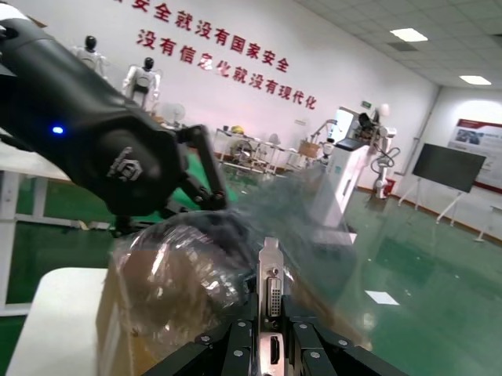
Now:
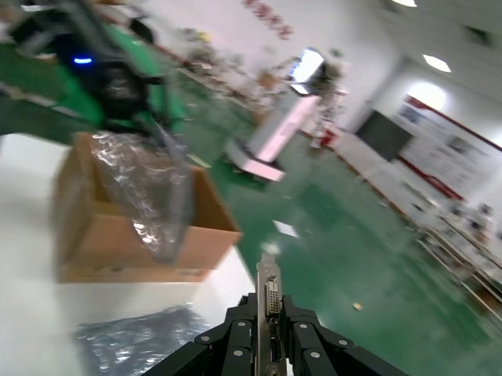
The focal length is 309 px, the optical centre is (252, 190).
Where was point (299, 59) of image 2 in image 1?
[334, 121]
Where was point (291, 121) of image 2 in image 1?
[347, 178]
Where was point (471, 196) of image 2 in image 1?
out of view
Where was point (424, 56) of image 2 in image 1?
[461, 77]
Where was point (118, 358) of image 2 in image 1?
out of view
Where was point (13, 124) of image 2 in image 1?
[82, 255]
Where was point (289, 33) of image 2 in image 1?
[315, 102]
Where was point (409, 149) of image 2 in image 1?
[481, 171]
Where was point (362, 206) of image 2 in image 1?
[457, 248]
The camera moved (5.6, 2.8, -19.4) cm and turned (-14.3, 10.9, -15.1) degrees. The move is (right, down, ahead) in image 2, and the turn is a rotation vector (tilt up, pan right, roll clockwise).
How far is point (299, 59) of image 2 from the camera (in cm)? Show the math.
In image 1: (334, 121)
Lens distortion: small
Corrected for the turn = (334, 121) rotated by (14.3, -10.9, 15.1) degrees = (304, 57)
Disparity in x = 304 - 299 = 5 px, too small to triangulate
Estimated depth ≈ 756.6 cm
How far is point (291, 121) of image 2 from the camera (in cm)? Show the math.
In image 1: (347, 178)
Lens distortion: small
Corrected for the turn = (347, 178) rotated by (14.3, -10.9, 15.1) degrees = (298, 119)
Disparity in x = 298 - 291 = 7 px, too small to triangulate
Estimated depth ≈ 336.2 cm
